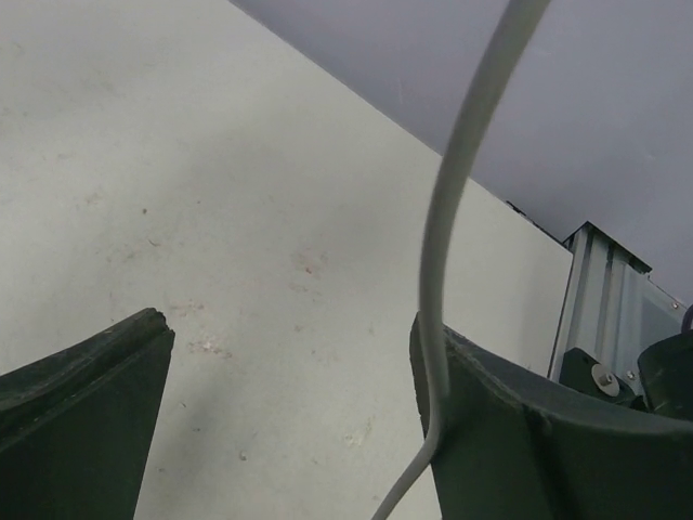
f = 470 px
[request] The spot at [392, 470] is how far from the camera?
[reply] That's 30.5 centimetres.
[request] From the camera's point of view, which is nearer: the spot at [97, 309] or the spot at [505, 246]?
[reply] The nearer one is the spot at [97, 309].
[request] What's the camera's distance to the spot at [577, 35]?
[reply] 49.4 centimetres.
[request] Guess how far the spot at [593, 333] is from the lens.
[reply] The depth is 48.4 centimetres.
